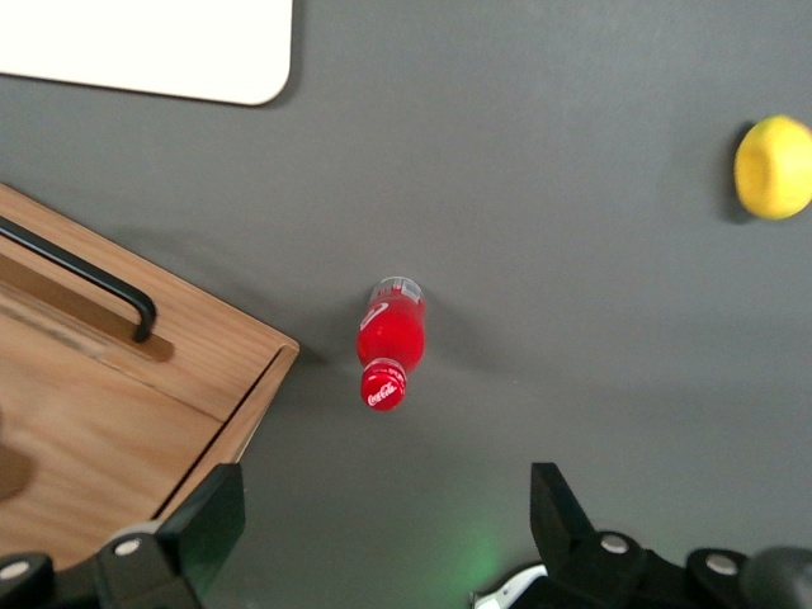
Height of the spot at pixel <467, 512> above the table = 0.0 inches
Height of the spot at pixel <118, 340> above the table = 5.7 inches
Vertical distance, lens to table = 17.8 inches
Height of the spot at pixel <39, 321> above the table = 6.4 inches
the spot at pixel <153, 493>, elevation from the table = 9.7 inches
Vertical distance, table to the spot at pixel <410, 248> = 0.0 inches
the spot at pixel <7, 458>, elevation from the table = 10.4 inches
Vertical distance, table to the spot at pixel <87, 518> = 10.8 inches
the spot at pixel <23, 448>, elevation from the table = 10.1 inches
